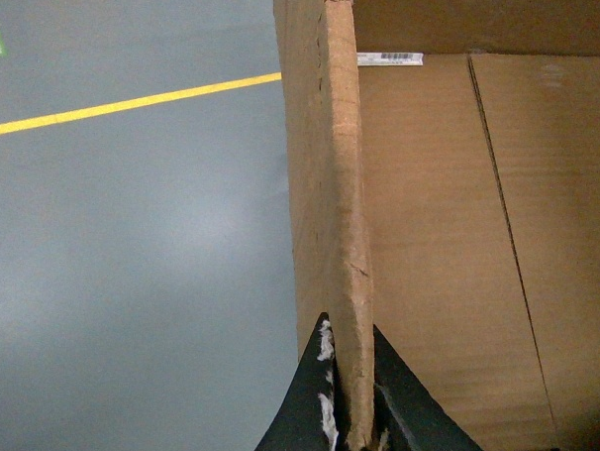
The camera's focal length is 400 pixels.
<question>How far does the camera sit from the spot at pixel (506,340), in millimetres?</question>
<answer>252 millimetres.</answer>
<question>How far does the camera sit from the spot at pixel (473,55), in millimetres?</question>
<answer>382 millimetres.</answer>
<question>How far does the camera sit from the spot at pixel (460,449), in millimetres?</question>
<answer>60 millimetres.</answer>
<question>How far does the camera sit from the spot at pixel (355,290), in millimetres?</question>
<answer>66 millimetres.</answer>
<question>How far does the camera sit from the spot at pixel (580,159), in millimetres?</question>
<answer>330 millimetres.</answer>
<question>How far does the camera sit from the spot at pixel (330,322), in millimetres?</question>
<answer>82 millimetres.</answer>
